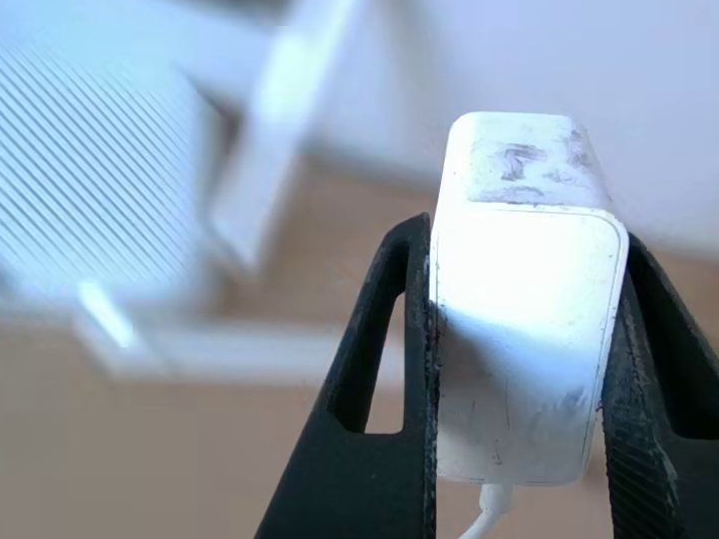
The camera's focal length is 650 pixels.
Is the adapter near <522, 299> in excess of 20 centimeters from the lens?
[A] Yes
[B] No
[B]
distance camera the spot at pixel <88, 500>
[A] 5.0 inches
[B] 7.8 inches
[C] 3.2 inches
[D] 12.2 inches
[D]
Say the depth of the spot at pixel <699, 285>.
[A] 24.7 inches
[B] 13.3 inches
[A]
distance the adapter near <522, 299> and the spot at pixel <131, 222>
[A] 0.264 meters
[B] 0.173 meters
[A]
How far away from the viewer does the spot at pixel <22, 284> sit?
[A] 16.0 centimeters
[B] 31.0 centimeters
[B]
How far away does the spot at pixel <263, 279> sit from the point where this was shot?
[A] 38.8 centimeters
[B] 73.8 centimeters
[A]
